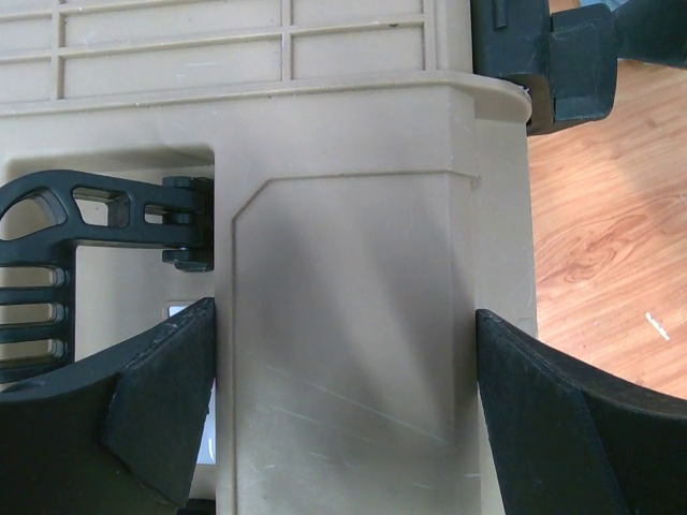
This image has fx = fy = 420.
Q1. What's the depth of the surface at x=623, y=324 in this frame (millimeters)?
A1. 333

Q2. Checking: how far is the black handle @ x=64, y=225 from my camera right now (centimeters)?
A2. 11.3

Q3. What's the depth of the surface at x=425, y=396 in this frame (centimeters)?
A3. 12.5

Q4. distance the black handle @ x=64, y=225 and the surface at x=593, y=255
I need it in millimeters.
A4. 354

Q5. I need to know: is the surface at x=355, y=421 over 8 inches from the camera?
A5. no

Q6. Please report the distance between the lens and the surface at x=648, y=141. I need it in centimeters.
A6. 33.6

